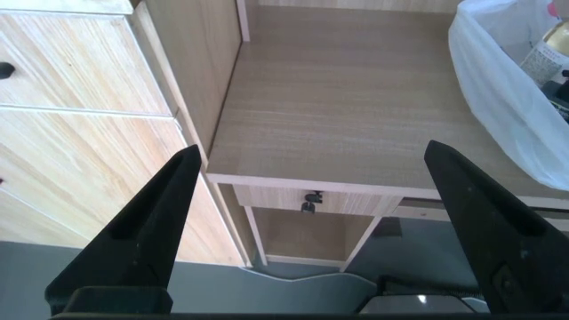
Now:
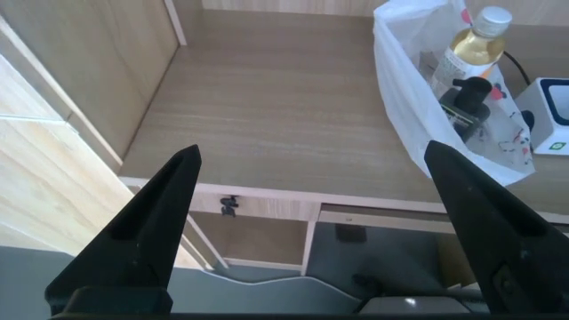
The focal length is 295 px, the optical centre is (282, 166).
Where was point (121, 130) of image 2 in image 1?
[207, 126]
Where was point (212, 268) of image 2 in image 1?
[251, 266]
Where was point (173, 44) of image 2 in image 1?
[238, 40]
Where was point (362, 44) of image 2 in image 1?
[424, 39]
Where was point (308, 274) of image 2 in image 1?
[347, 270]
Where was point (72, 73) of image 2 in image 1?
[182, 69]
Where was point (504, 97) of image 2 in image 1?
out of view
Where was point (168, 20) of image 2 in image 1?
[236, 16]
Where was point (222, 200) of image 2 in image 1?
[307, 196]
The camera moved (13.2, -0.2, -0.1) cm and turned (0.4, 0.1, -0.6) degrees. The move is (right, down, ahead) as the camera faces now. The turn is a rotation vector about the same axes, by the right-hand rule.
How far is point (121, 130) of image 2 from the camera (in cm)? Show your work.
Same point in image 1: (207, 126)
Lens distortion: small
With the camera's turn undone = (207, 126) rotated by (-0.4, -0.1, 0.6) degrees = (207, 127)
Parallax in x = 207 - 121 = 86 px
Pixels from centre = 207 - 282 = -75 px
Depth = (focal length * move right - pixels from centre * move ahead) / parallax = (295 * 13.2 - (-75) * (-0.1)) / 86 = (3894 - 7.5) / 86 = 3886.5 / 86 = 45.2 cm
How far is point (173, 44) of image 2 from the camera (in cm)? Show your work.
Same point in image 1: (238, 40)
Lens distortion: small
With the camera's turn undone = (238, 40) rotated by (-0.4, -0.1, 0.6) degrees = (239, 42)
Parallax in x = 239 - 173 = 66 px
Pixels from centre = 239 - 282 = -43 px
Depth = (focal length * move right - pixels from centre * move ahead) / parallax = (295 * 13.2 - (-43) * (-0.1)) / 66 = (3894 - 4.3) / 66 = 3889.7 / 66 = 58.9 cm
